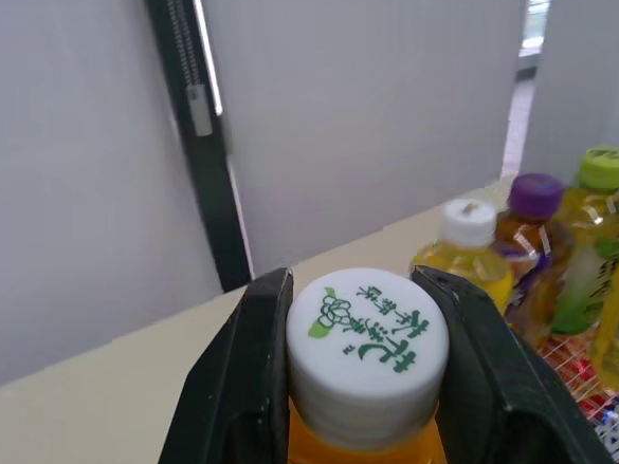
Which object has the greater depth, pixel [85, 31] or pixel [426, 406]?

I think pixel [85, 31].

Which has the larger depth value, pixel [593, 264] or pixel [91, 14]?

Pixel [91, 14] is further away.

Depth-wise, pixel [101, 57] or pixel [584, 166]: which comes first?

Looks like pixel [584, 166].

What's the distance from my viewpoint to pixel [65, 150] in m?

Roughly 0.589 meters from the viewpoint.

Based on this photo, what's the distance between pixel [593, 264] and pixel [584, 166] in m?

Around 0.080 meters.

